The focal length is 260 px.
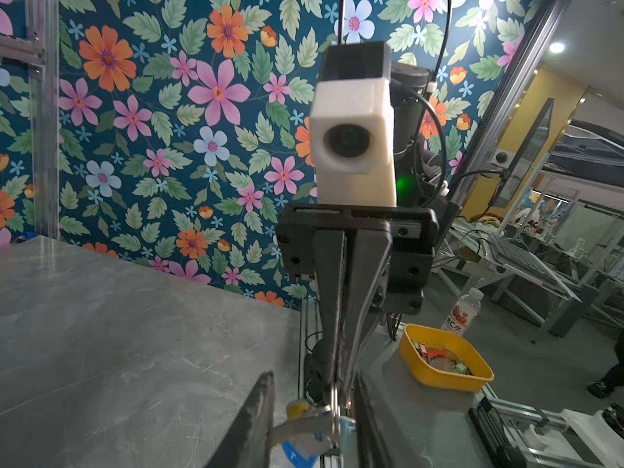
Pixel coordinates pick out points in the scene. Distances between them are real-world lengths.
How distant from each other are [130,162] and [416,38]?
29.50 inches

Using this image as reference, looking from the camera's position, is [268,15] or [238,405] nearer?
[238,405]

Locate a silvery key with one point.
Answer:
(307, 426)

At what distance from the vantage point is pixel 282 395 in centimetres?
52.5

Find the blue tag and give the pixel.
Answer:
(297, 455)

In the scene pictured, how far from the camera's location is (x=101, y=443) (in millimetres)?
369

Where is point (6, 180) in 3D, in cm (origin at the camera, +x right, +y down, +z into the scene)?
(-68.9, -11.4, 60.1)

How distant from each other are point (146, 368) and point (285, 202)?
0.456 m

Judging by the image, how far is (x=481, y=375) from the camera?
0.715m

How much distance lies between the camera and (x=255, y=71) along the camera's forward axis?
61.5 cm

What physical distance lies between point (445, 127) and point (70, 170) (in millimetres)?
968

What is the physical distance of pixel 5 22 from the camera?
520 mm

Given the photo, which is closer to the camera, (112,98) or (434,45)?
(434,45)

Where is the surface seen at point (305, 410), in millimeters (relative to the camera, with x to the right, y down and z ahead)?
(-2, 46, 73)

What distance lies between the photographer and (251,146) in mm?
675

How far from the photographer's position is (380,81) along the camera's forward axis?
0.362 feet

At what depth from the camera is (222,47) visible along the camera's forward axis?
59.9 cm

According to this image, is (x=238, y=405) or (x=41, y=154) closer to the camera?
(x=238, y=405)

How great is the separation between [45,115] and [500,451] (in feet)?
4.052

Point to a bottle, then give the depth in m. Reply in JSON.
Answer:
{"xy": [463, 314], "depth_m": 0.843}
